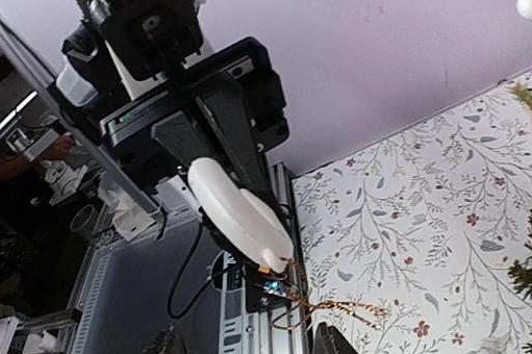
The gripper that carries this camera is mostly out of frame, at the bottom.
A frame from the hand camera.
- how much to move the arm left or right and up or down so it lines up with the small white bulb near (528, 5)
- 15.9 centimeters to the right, 10.7 centimeters up
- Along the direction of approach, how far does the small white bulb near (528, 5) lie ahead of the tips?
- 10.1 centimeters
